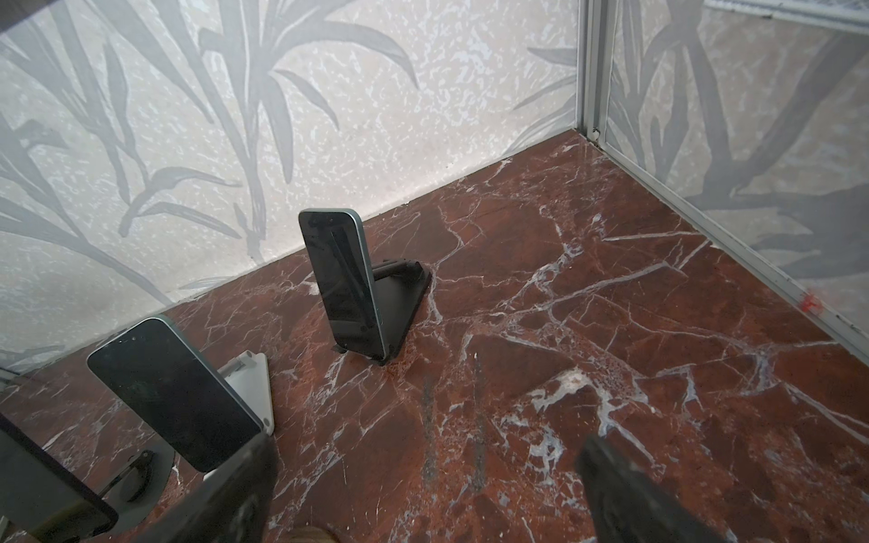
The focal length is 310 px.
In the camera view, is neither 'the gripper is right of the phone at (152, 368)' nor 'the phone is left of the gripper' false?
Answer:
yes
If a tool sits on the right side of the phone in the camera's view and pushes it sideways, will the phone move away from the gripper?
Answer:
yes
